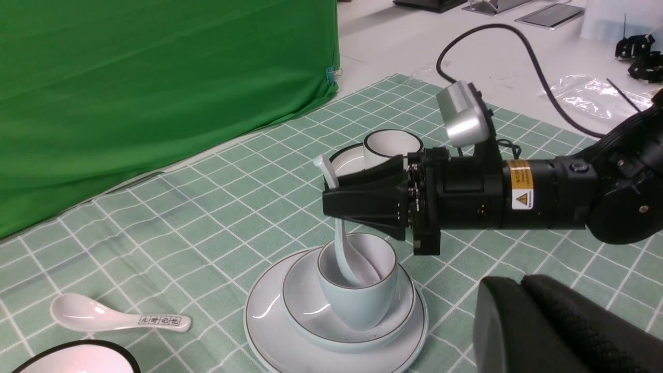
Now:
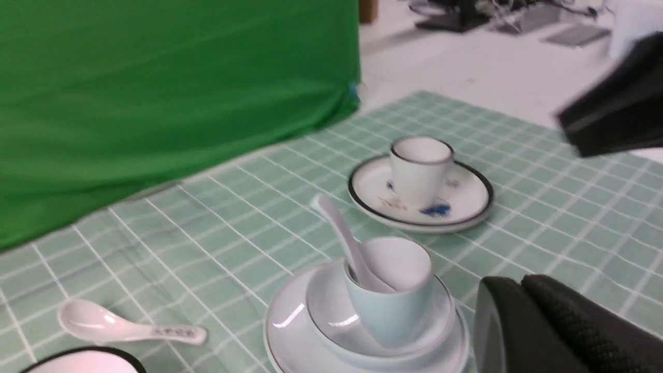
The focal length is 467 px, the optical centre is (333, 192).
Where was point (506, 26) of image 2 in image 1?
[484, 5]
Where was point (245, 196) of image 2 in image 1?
[225, 185]
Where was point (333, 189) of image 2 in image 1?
[310, 178]
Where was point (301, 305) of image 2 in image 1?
[278, 297]
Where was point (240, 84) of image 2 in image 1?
[217, 75]
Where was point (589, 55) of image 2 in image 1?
[563, 36]
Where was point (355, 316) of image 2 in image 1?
[327, 305]
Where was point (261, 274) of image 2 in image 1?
[241, 262]
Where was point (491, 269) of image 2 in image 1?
[453, 254]
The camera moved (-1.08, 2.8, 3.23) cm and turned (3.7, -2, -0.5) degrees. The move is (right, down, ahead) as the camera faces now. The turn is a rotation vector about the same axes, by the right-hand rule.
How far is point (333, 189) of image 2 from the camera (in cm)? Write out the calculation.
In image 1: (310, 178)
Lens distortion: small
With the camera's turn undone = (310, 178) rotated by (-3.7, 2, 0.5) degrees = (326, 208)
Disparity in y = 208 − 189 = 19 px
Pixels from centre = 208 − 192 = 16 px
Depth = (focal length × move down − pixels from centre × move ahead) ÷ disparity = (467 × 2.8 − 16 × 3.23) ÷ 19 = (1307.6 − 51.68) ÷ 19 = 1255.92 ÷ 19 = 66.1 cm
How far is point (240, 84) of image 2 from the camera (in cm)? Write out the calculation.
In image 1: (217, 75)
Lens distortion: small
With the camera's turn undone = (217, 75) rotated by (-3.7, 2, 0.5) degrees = (237, 106)
Disparity in y = 106 − 84 = 22 px
Pixels from centre = 106 − 192 = -86 px
Depth = (focal length × move down − pixels from centre × move ahead) ÷ disparity = (467 × 2.8 − (-86) × 3.23) ÷ 22 = (1307.6 − (-277.78)) ÷ 22 = 1585.38 ÷ 22 = 72.1 cm
